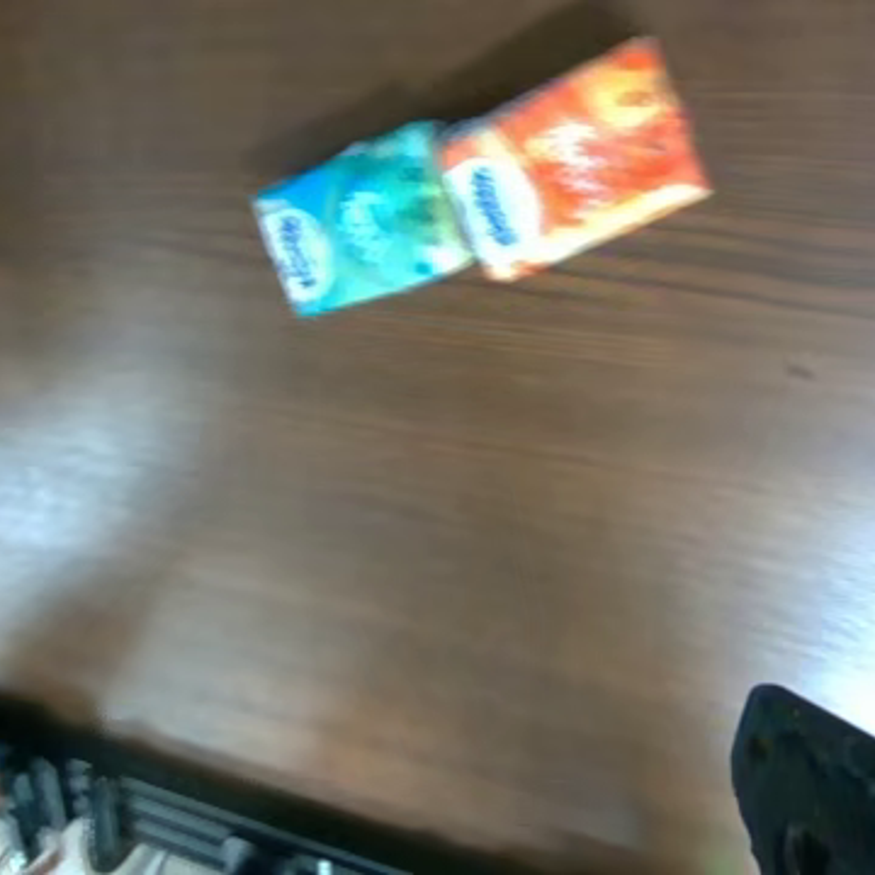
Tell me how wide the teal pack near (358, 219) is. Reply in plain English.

Maybe 2.9in.

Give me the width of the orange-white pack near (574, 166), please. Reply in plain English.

3.0in, roughly.

